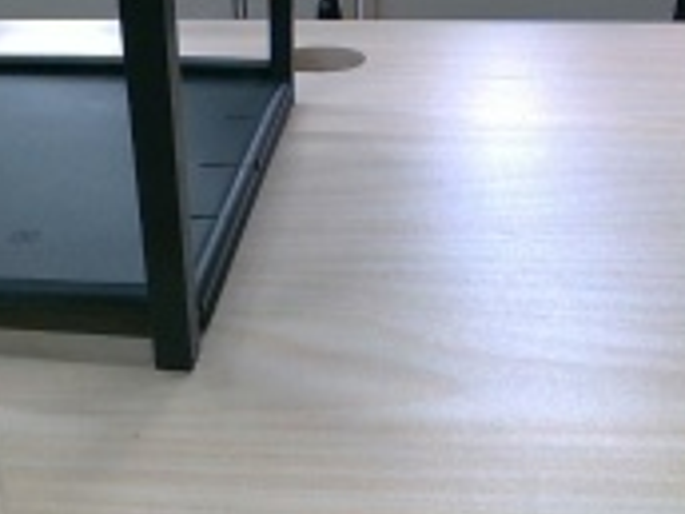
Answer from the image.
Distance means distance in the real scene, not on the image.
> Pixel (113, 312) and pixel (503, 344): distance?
About 116 mm.
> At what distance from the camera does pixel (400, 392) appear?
About 241 mm.
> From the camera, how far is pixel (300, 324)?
About 270 mm.
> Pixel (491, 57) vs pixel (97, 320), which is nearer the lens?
Pixel (97, 320).
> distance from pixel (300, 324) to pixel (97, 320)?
About 63 mm.
